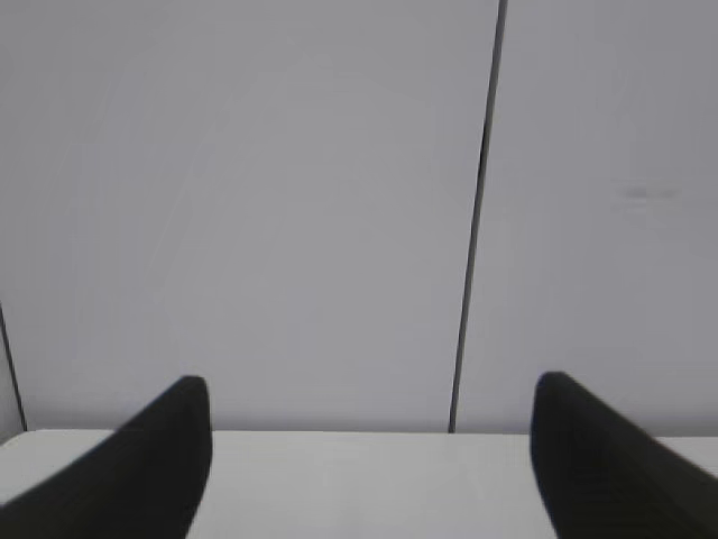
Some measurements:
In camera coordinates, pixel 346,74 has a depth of forty centimetres.
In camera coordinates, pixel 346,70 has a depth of forty centimetres.
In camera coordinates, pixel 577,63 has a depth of forty centimetres.
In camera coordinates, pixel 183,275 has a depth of forty-seven centimetres.
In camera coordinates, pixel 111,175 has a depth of forty-three centimetres.
